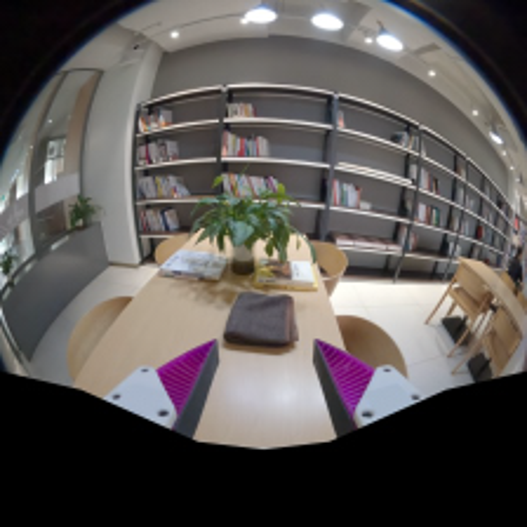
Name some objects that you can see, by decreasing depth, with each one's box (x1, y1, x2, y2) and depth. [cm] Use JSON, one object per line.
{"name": "wooden chair", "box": [155, 233, 188, 266], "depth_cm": 118.5}
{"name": "wooden chair", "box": [311, 240, 348, 296], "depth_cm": 115.3}
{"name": "book", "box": [160, 249, 226, 280], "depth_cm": 78.3}
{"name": "book", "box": [254, 259, 318, 292], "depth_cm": 75.4}
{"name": "wooden chair", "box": [336, 315, 407, 376], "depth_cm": 59.1}
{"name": "dark brown folded cloth", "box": [224, 292, 299, 346], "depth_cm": 53.0}

